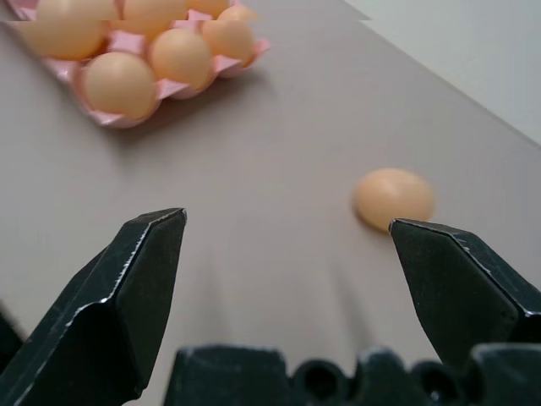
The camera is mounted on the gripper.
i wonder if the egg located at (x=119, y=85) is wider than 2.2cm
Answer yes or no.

Yes.

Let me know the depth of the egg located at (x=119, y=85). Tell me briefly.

Looking through the camera, the egg located at (x=119, y=85) is about 18.1cm away.

